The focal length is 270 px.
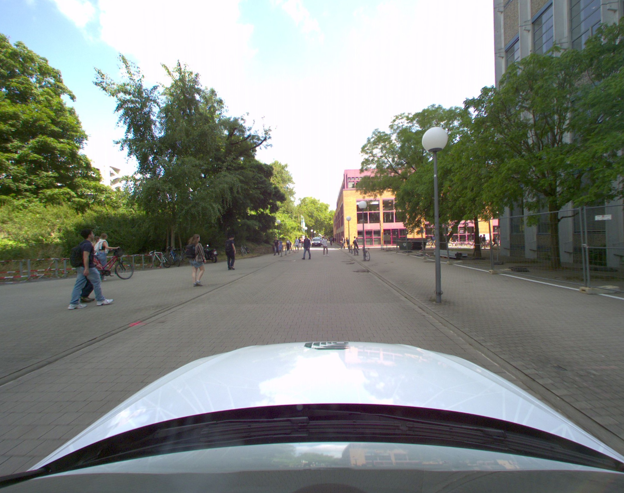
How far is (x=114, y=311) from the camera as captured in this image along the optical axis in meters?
6.13

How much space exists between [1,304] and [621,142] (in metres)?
15.1

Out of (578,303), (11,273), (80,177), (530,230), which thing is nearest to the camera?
(578,303)

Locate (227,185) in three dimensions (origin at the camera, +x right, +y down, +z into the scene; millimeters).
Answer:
(-5468, -3921, 17832)

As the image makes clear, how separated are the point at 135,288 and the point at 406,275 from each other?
947 cm

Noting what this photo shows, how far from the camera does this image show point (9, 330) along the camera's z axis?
200 inches

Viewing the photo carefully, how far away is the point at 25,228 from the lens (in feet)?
46.7

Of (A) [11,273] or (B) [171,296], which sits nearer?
(B) [171,296]

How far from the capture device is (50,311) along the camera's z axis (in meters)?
6.34

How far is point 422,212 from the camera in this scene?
61.3 ft

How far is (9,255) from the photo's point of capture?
1233 centimetres

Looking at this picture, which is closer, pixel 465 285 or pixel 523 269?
pixel 465 285

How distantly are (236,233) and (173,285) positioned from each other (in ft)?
60.1

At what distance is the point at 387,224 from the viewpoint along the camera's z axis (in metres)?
42.3

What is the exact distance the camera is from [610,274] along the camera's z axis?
8133 millimetres

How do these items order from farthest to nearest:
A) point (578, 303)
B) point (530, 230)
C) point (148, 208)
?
point (530, 230) > point (148, 208) > point (578, 303)

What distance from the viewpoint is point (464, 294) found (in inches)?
261

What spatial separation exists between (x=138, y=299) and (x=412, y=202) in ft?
54.9

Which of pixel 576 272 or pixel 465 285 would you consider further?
pixel 576 272

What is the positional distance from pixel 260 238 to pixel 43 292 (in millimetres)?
21614

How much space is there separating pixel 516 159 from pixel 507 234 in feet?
53.5

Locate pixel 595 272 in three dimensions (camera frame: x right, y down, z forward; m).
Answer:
(9.41, 0.86, 8.63)

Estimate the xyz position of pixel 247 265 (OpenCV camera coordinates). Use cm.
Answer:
(-383, 113, 1641)
